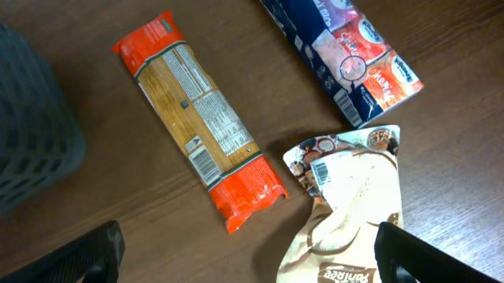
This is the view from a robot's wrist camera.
To line up with the packet located at x=205, y=126, the gripper must shift left.
Only counting the approach direction, the packet located at x=205, y=126 is forward of the fingertip plane by 0.222 m.
